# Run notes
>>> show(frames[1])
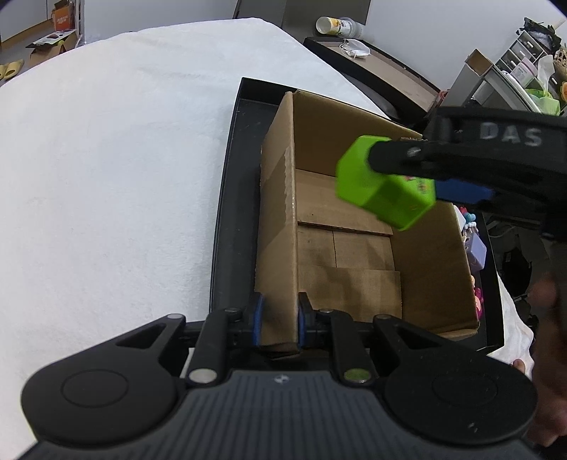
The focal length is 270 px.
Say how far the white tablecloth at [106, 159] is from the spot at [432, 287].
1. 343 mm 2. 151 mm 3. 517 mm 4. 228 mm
1. 343 mm

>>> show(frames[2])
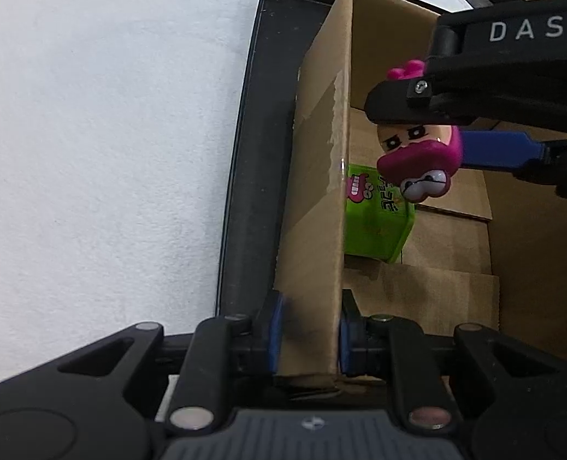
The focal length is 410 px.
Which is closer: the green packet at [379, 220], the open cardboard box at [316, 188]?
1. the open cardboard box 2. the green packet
1. the open cardboard box

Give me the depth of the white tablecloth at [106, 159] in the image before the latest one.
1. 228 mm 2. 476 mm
1. 228 mm

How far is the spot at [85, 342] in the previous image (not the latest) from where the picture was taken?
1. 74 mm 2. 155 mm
2. 155 mm

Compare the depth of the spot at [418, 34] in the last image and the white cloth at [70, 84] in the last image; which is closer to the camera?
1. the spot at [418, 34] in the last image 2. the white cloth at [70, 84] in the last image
1. the spot at [418, 34] in the last image

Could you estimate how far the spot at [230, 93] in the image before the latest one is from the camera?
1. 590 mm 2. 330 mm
2. 330 mm

